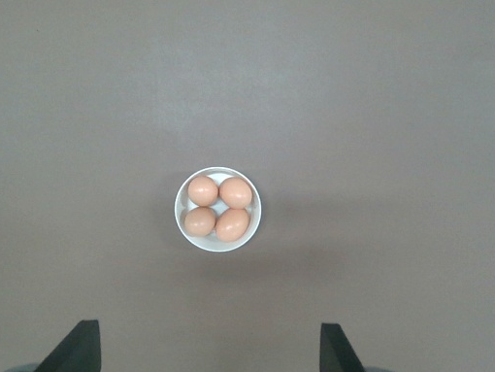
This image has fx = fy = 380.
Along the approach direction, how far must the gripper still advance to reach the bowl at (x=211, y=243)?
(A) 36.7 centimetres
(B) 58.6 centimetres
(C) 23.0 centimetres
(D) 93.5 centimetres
A
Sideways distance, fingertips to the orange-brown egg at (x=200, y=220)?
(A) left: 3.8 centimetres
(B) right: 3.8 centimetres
A
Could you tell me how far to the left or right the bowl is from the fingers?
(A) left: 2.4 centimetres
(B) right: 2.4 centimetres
A
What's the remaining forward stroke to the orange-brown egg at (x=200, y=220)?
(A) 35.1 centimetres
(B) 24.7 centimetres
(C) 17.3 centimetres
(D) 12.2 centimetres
A
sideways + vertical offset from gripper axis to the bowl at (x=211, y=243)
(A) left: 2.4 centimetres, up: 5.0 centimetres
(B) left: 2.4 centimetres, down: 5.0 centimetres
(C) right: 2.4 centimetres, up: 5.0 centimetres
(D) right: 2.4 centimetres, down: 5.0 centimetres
B
